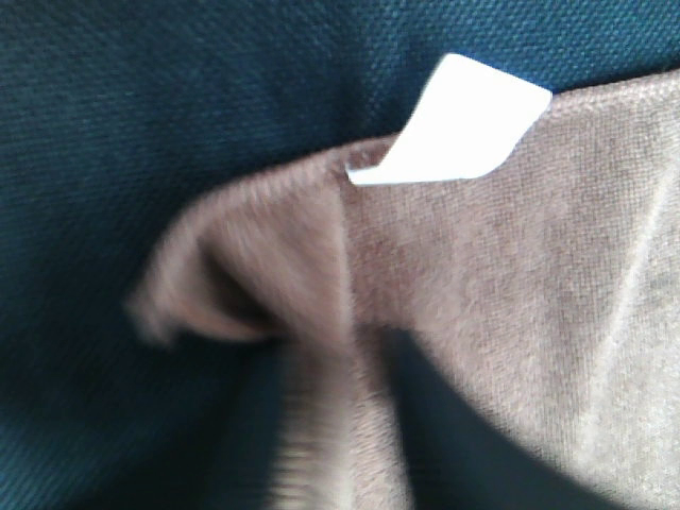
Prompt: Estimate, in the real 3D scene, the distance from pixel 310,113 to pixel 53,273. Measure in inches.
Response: I get 2.3 inches.

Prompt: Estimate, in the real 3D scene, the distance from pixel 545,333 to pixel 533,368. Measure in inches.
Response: I get 0.4 inches.

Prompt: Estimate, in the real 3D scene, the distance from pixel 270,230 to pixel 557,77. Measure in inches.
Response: I get 2.8 inches.

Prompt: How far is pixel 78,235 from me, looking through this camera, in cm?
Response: Its depth is about 9.9 centimetres.

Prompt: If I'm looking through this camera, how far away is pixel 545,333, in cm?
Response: About 13.4 centimetres from the camera.

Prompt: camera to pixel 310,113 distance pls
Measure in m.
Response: I'd estimate 0.103 metres.

